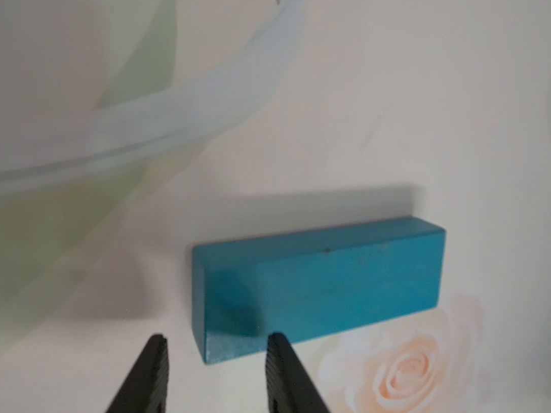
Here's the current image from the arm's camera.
The z-distance from the camera to the point at (x=153, y=105) is 8.7 centimetres.
The point at (x=165, y=176) appears at a camera distance of 9.4 centimetres.
The straight-line distance between the point at (x=153, y=105) and the point at (x=73, y=95) is 2.0 centimetres.
Of the point at (x=550, y=375) and the point at (x=61, y=174), the one in front from the camera's view is the point at (x=61, y=174).
The nearer to the camera, of the point at (x=122, y=297) and the point at (x=73, y=95), is the point at (x=73, y=95).
Looking through the camera, the point at (x=218, y=58) is about 9.2 centimetres away.
The estimated distance from the point at (x=165, y=176) to the point at (x=218, y=58) is 3.5 centimetres.
